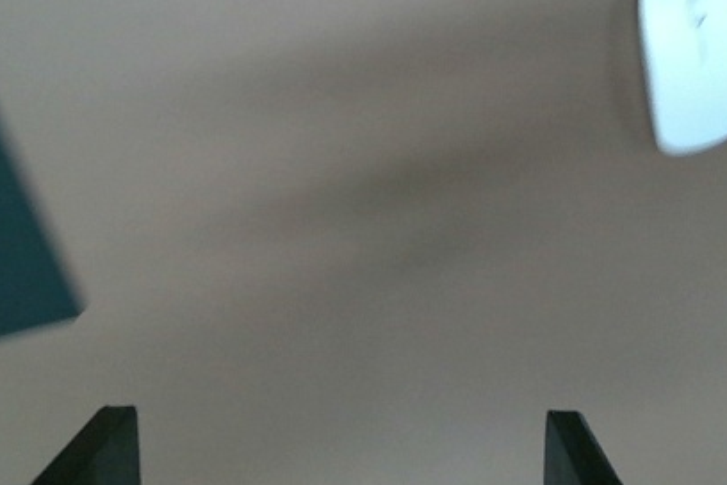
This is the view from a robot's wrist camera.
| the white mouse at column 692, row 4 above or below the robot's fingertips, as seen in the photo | Above |
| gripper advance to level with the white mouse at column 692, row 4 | 0.230 metres |
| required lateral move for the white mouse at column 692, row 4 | Right |
